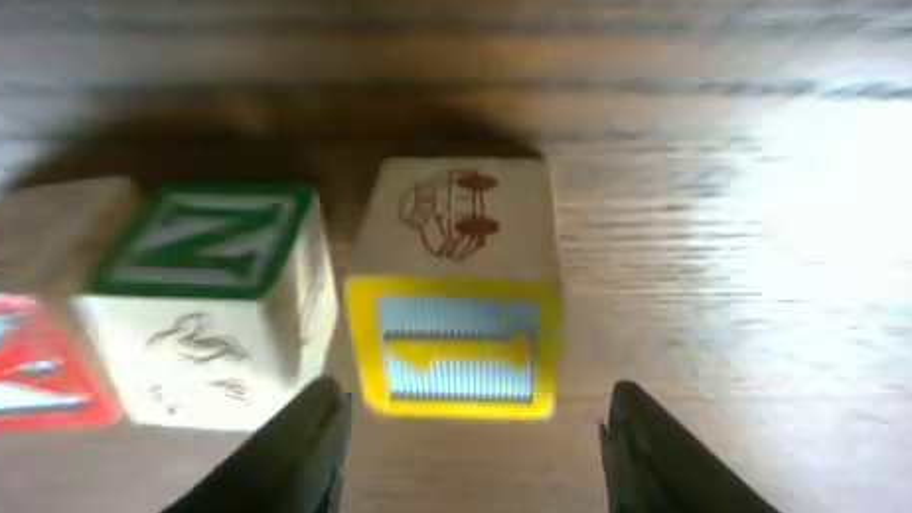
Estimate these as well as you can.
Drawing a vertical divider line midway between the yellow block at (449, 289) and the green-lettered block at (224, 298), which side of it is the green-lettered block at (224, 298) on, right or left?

left

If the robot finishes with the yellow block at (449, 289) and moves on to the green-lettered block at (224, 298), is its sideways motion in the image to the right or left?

left

